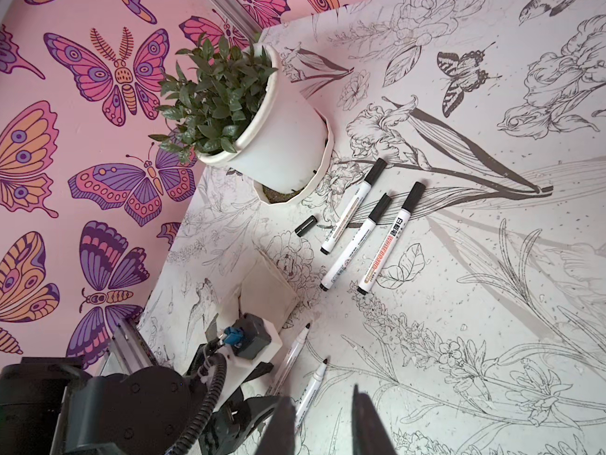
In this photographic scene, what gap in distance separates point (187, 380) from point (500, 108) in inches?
15.88

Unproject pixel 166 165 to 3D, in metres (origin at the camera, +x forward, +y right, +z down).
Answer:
(0.755, -0.313, -0.134)

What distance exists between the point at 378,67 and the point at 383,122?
9.6 centimetres

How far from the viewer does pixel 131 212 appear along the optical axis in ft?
2.399

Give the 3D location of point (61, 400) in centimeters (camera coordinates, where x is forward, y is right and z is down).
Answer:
(26.2, -19.1, 12.9)

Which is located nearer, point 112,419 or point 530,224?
point 112,419

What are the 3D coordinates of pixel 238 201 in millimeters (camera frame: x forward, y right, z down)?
(606, -119, -46)

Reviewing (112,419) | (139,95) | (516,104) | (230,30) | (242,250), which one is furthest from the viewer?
(230,30)

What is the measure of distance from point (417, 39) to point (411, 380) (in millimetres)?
417

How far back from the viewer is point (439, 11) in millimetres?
432

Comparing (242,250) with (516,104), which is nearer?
(516,104)

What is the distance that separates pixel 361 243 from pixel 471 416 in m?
0.200

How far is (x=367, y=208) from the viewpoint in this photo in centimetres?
40.9

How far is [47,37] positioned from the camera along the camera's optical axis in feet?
1.914

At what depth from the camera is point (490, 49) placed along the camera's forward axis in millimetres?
365

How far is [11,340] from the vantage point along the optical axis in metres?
0.647

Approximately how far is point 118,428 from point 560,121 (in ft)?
1.441

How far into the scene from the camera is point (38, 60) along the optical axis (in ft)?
1.911

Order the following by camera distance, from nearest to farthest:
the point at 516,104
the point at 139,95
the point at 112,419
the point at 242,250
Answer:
the point at 112,419
the point at 516,104
the point at 242,250
the point at 139,95

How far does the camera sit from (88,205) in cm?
67.7

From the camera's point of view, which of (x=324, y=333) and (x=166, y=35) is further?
(x=166, y=35)

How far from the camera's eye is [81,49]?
615mm

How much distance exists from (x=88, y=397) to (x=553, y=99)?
1.509 ft
